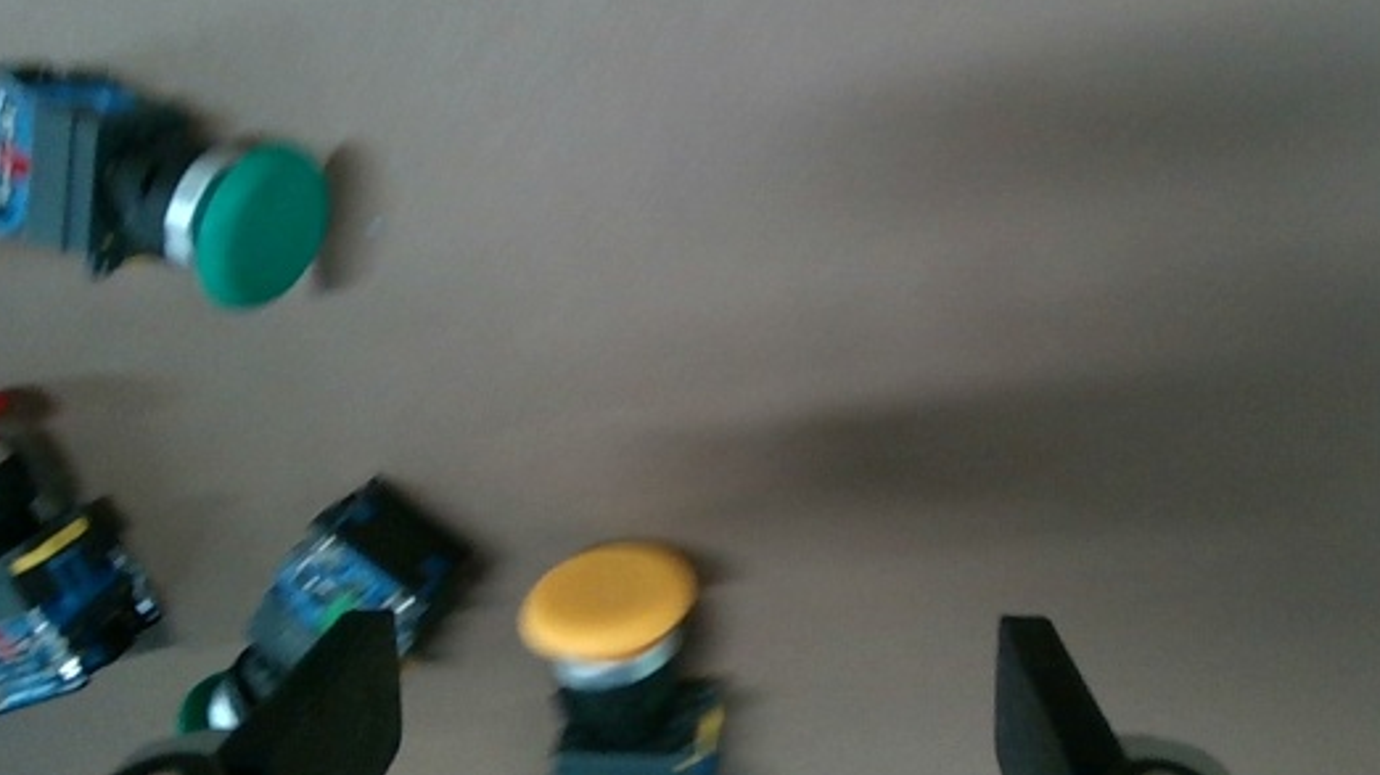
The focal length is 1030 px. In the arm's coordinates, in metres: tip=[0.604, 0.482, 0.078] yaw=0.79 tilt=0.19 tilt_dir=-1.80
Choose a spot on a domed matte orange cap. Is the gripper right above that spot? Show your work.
Domed matte orange cap: at (619, 596)
Where the gripper would land: (781, 449)
Offset right in the image ~ -0.035 m
Offset up in the image ~ -0.030 m
Image right, in the arm's axes = (cos(yaw), sin(yaw)) = (cos(0.79), sin(0.79)) = (0.704, 0.710)
Image up, in the arm's axes = (-sin(yaw), cos(yaw)) = (-0.710, 0.704)
Move = offset right * image right + offset up * image up = -0.035 * (0.704, 0.710) + (-0.030) * (-0.710, 0.704) = (-0.003, -0.046) m
Target = tip + move = (0.604, 0.482) + (-0.003, -0.046) = (0.601, 0.436) m
Length of the move = sqrt((-0.003)**2 + (-0.046)**2) = 0.046 m
Lined up (within 0.02 m)? 0.046 >= 0.02, so no
